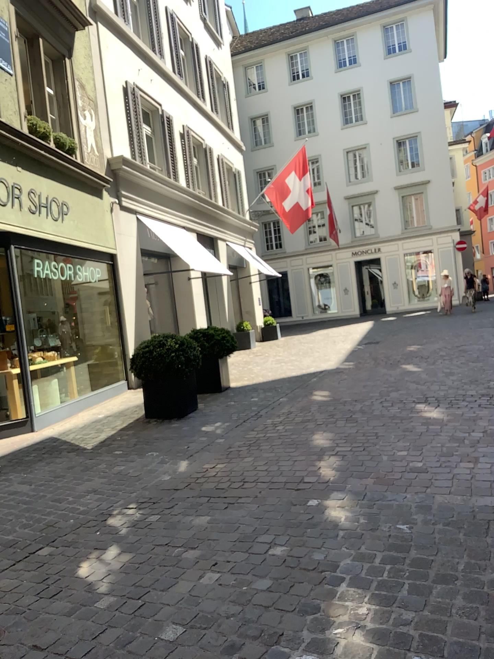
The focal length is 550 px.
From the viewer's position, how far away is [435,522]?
9.47 feet

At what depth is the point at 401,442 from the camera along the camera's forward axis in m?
4.39

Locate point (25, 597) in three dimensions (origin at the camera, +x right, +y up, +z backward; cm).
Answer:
(-108, -131, -267)

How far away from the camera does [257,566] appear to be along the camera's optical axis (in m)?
2.63

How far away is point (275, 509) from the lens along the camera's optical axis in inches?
131

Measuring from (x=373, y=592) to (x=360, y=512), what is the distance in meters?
0.85

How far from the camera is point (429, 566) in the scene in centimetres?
245

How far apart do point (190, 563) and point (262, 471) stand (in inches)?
56.9

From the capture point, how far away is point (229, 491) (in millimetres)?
3771

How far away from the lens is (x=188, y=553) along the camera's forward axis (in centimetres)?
288

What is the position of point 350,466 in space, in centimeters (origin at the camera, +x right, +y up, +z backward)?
(74, -100, -398)

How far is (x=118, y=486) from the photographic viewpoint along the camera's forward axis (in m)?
4.18

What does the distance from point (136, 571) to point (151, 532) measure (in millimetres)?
475

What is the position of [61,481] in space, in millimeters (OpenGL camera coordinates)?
(-1489, -1229, -4410)

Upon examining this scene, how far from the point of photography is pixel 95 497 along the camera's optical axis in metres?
4.00
